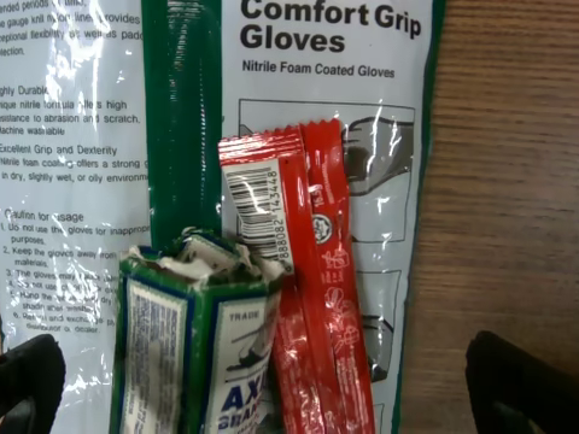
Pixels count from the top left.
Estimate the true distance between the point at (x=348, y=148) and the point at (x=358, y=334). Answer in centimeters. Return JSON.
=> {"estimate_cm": 5.5}
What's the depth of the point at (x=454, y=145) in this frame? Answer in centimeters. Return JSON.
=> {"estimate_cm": 12.9}
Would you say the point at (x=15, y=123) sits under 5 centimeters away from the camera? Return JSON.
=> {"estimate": false}
